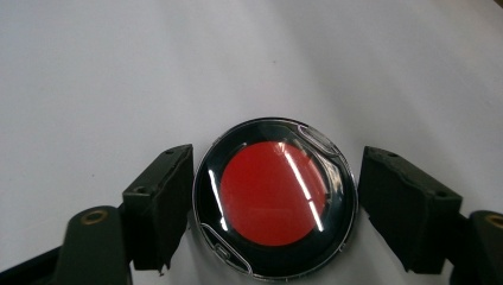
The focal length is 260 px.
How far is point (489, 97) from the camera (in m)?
0.123
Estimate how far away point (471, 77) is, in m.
0.127
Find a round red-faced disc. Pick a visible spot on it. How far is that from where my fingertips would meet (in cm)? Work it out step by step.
Where the fingertips would meet: pixel (271, 162), depth ≈ 11.2 cm
Round red-faced disc: pixel (273, 190), depth ≈ 9.9 cm
Ahead = object depth - fingertip depth = 9.9 - 11.2 = -1.3 cm
Right of the fingertips ≈ 0.0 cm
Down from the fingertips ≈ 1.0 cm
Distance = √(ahead² + right² + down²) = √((-1.3)² + 0.0² + 1.0²) = 1.6 cm
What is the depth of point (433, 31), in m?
0.139
